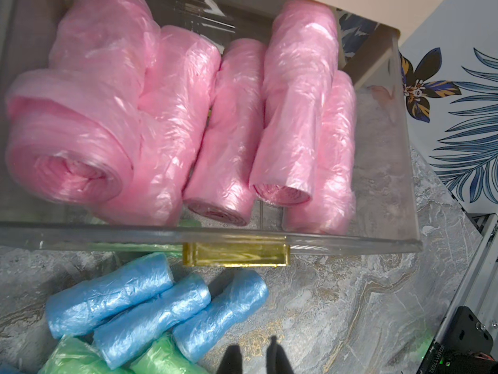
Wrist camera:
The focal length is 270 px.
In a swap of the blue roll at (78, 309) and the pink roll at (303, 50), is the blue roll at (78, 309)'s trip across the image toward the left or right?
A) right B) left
A
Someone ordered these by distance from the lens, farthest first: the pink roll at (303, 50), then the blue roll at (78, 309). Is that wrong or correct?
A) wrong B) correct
A
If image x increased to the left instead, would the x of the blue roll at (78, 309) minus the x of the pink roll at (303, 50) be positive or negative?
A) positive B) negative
A
